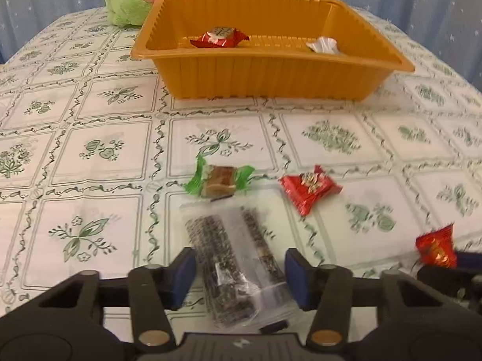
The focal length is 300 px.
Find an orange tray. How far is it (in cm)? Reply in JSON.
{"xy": [276, 63], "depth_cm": 24.3}
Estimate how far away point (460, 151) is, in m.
0.260
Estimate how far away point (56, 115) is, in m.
0.263
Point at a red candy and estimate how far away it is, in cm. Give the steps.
Position in the image: (307, 188)
Opposite edges: (290, 199), (325, 174)
Size in pixels = sqrt((325 - 290)^2 + (199 - 174)^2) = 43 px
Actual size: about 3.1 cm
Distance = focal length * actual size / size in pixels = 300 * 3.1 / 43 = 21.6 cm
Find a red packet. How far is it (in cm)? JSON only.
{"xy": [436, 248], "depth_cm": 15.4}
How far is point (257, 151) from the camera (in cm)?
23.8
